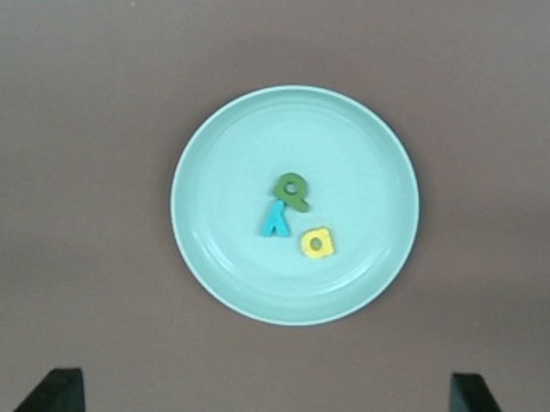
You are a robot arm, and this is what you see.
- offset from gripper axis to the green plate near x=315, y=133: right by 2 cm, then up by 4 cm
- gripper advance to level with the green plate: 35 cm
